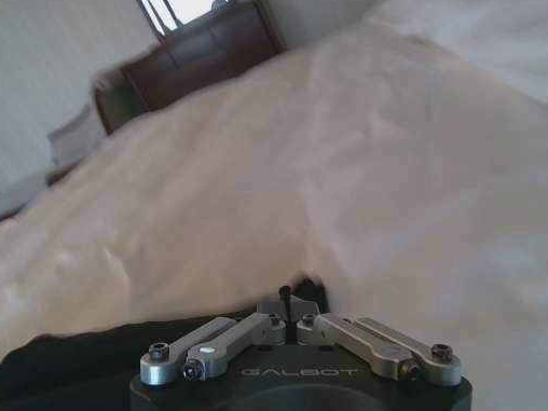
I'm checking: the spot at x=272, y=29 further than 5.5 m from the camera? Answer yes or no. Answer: no
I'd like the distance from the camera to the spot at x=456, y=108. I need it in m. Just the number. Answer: 0.53
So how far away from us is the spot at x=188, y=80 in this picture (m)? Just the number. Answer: 3.13
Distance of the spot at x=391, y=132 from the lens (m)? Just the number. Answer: 0.57
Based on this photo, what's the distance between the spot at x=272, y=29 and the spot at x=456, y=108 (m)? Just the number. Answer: 2.66
